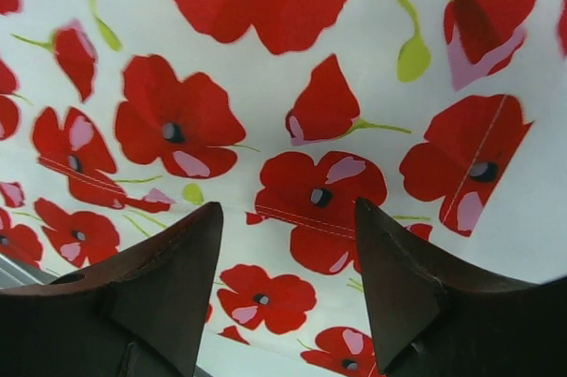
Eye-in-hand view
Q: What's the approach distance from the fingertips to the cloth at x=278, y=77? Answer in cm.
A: That'd be 3.0 cm.
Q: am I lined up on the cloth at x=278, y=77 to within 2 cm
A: No
